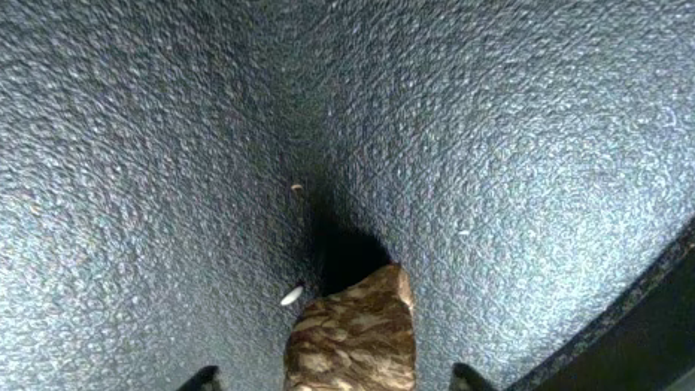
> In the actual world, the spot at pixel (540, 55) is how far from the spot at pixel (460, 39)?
~1.5 cm
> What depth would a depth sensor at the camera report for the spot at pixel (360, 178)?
~9.2 cm
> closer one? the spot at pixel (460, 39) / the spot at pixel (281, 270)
the spot at pixel (460, 39)
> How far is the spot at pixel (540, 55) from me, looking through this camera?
~8.3 cm
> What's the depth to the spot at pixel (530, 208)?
~10.0 cm
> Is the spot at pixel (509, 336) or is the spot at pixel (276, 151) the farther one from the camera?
the spot at pixel (509, 336)
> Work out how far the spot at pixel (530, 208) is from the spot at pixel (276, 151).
~5.3 cm
